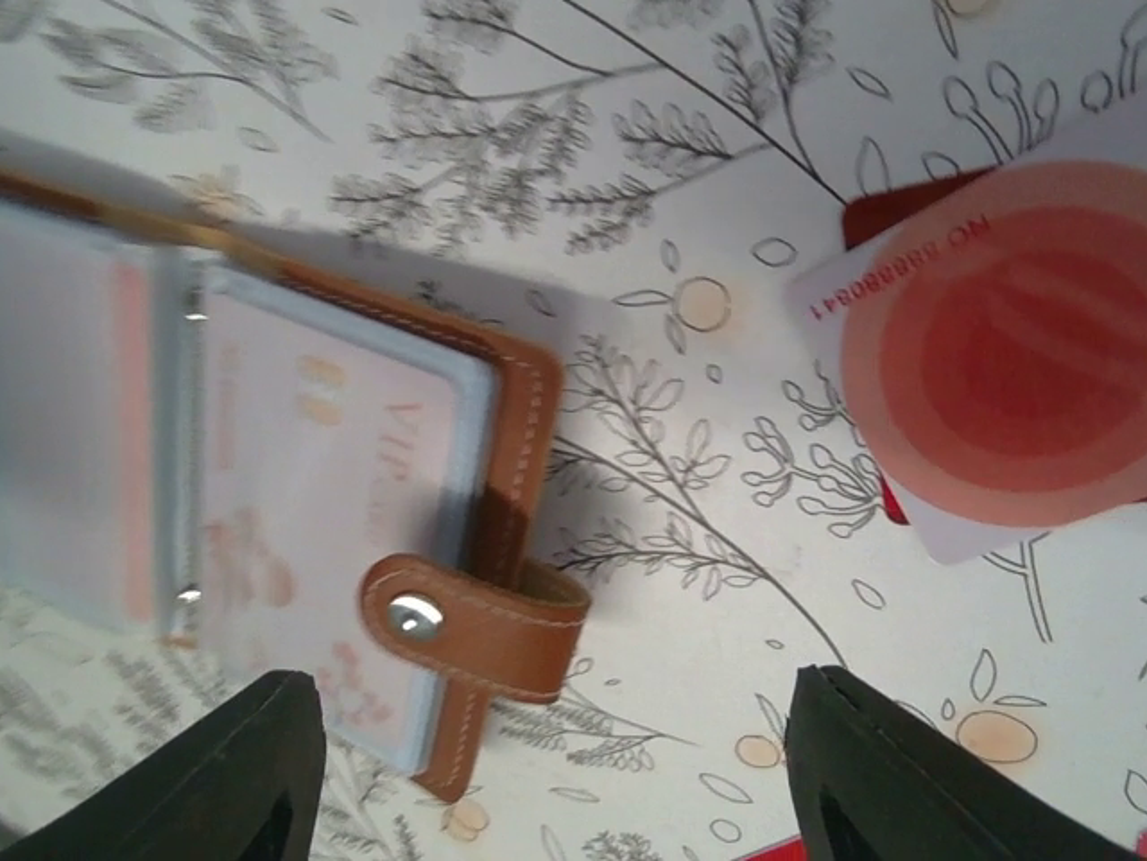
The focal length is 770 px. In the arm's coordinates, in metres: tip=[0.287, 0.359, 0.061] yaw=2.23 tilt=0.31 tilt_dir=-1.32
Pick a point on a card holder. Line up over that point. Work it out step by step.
Card holder: at (468, 610)
Spot straight below the gripper: (647, 532)
Gap right in the picture ≈ -0.024 m
Gap up in the picture ≈ -0.003 m
Picture right, in the arm's axes = (cos(yaw), sin(yaw)) = (cos(2.23), sin(2.23)) = (-0.612, 0.790)
Picture up, in the arm's axes = (-sin(yaw), cos(yaw)) = (-0.790, -0.612)
Move = gap right · picture right + gap up · picture up = -0.024 · (-0.612, 0.790) + (-0.003) · (-0.790, -0.612) = (0.017, -0.017) m
Goal = tip + move = (0.287, 0.359) + (0.017, -0.017) = (0.304, 0.342) m
Length of the move = √(0.017² + (-0.017)²) = 0.024 m
Lined up to begin with (within 0.02 m)? 0.024 ≥ 0.02, so no
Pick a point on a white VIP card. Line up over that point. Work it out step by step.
White VIP card: at (346, 408)
Spot straight below the gripper: (647, 532)
Gap right in the picture ≈ -0.051 m
Gap up in the picture ≈ 0.026 m
Picture right, in the arm's axes = (cos(yaw), sin(yaw)) = (cos(2.23), sin(2.23)) = (-0.612, 0.790)
Picture up, in the arm's axes = (-sin(yaw), cos(yaw)) = (-0.790, -0.612)
Move = gap right · picture right + gap up · picture up = -0.051 · (-0.612, 0.790) + 0.026 · (-0.790, -0.612) = (0.011, -0.056) m
Goal = tip + move = (0.287, 0.359) + (0.011, -0.056) = (0.298, 0.303) m
Length of the move = √(0.011² + (-0.056)²) = 0.057 m
Lined up to begin with (within 0.02 m)? 0.057 ≥ 0.02, so no
